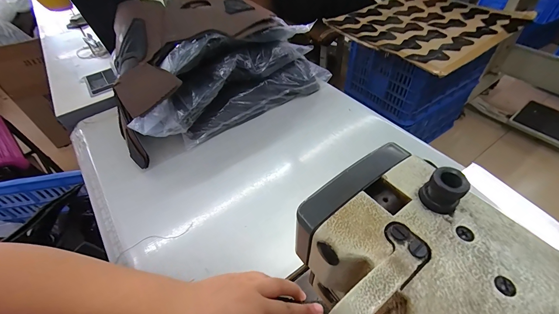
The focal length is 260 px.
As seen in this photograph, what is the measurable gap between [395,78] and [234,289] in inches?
42.72

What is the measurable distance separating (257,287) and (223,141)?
0.961 ft

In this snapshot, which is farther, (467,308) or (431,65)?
(431,65)

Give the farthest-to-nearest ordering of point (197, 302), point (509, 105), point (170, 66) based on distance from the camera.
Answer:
point (509, 105) → point (170, 66) → point (197, 302)

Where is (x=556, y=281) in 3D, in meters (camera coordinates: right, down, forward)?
(0.111, 0.050, 0.106)

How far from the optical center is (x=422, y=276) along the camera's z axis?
0.362 feet

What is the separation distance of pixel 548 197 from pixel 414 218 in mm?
1615

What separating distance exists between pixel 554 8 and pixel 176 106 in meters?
2.412

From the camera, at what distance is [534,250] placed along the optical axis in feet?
0.380

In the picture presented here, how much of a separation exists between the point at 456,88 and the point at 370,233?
1364 mm

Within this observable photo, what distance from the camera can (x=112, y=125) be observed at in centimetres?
54.9

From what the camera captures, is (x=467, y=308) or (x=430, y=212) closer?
(x=467, y=308)

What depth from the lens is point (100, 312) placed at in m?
0.228

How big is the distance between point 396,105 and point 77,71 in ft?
3.667

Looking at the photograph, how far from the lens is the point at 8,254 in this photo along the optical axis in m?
0.247

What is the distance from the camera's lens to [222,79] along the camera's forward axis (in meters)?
0.431

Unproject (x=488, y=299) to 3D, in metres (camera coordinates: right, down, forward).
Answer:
(0.081, 0.055, 0.103)

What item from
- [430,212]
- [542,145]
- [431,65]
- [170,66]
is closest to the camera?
[430,212]

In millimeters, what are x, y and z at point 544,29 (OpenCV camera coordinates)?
(1817, -876, 1815)

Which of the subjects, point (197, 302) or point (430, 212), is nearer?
point (430, 212)

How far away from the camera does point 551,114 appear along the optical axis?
53.66 inches

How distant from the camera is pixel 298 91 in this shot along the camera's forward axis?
1.841ft

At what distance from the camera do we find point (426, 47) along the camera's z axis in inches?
38.86
